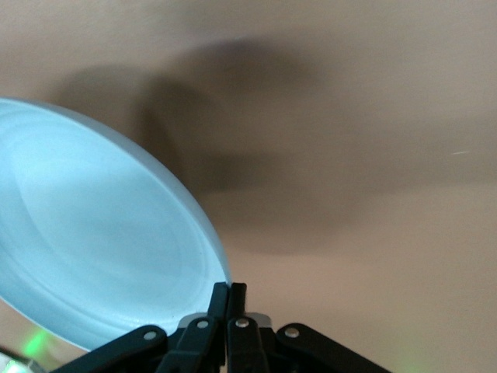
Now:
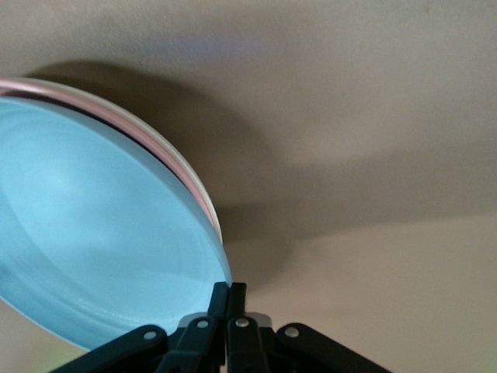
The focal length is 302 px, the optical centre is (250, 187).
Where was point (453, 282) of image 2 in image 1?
[290, 264]
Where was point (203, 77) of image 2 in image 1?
[111, 122]
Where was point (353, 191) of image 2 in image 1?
[210, 197]
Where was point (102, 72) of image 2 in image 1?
hidden
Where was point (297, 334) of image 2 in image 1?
on the gripper
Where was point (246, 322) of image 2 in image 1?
on the gripper
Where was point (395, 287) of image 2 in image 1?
[254, 263]
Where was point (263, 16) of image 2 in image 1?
[137, 94]
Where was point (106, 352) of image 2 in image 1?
on the gripper
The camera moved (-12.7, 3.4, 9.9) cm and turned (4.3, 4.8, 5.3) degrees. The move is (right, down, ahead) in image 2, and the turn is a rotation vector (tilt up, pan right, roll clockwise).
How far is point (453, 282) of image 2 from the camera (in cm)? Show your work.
Same point in image 1: (290, 264)
Lens distortion: small
Corrected for the turn = (290, 264) rotated by (-4.3, -4.8, -5.3) degrees = (273, 285)
Shift in x = 273 − 453 = -180 px
Pixels from centre = 273 − 250 = 23 px
Depth = (focal length × move right − pixels from centre × move ahead) ÷ shift = (302 × (-12.7) − 23 × 9.9) ÷ (-180) = (-3835.4 − 227.7) ÷ (-180) = -4063.1 ÷ (-180) = 22.6 cm
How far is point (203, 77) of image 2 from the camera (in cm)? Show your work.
Same point in image 1: (111, 122)
Lens distortion: small
Corrected for the turn = (111, 122) rotated by (-4.3, -4.8, -5.3) degrees = (76, 158)
Shift in x = 76 − 203 = -127 px
Pixels from centre = 76 − 250 = -174 px
Depth = (focal length × move right − pixels from centre × move ahead) ÷ shift = (302 × (-12.7) − (-174) × 9.9) ÷ (-127) = (-3835.4 − (-1722.6)) ÷ (-127) = -2112.8 ÷ (-127) = 16.6 cm
